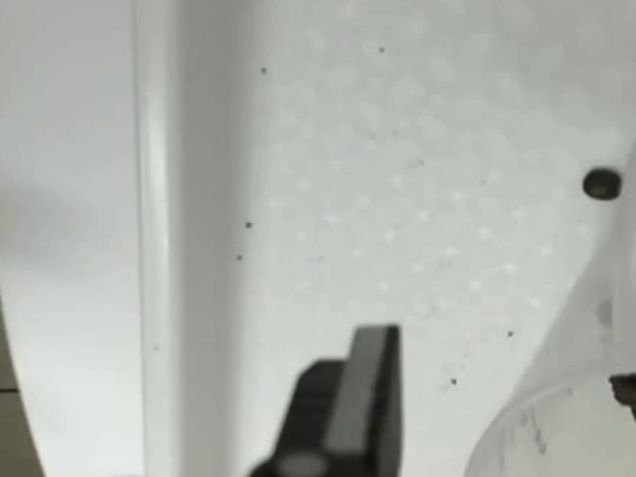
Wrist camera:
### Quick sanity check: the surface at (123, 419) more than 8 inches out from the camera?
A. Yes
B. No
A

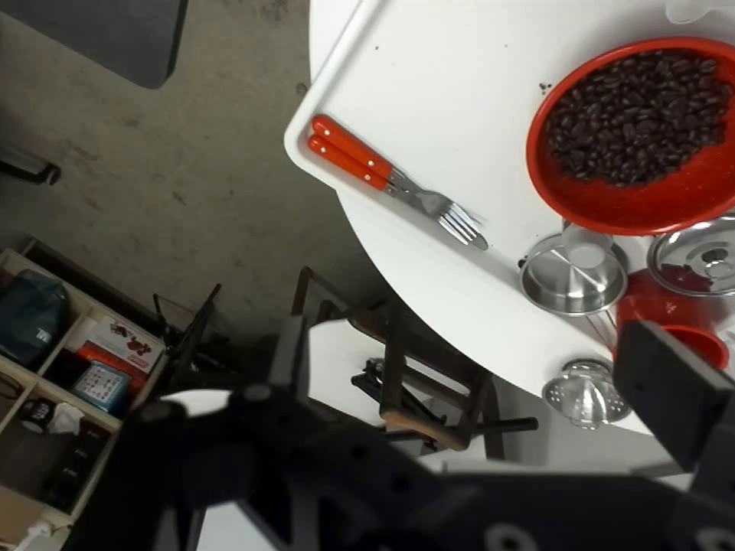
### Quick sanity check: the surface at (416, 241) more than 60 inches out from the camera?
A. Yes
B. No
B

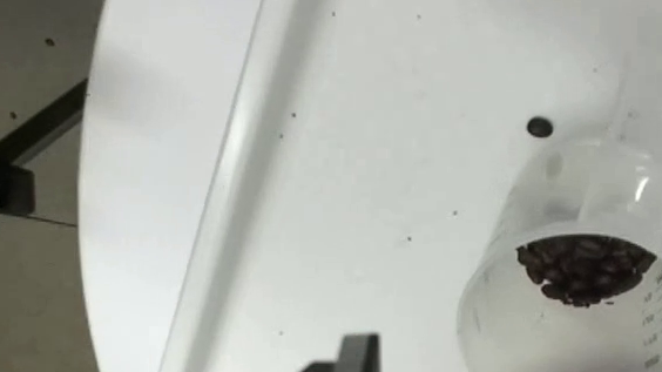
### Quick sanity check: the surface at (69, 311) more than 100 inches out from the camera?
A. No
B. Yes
A

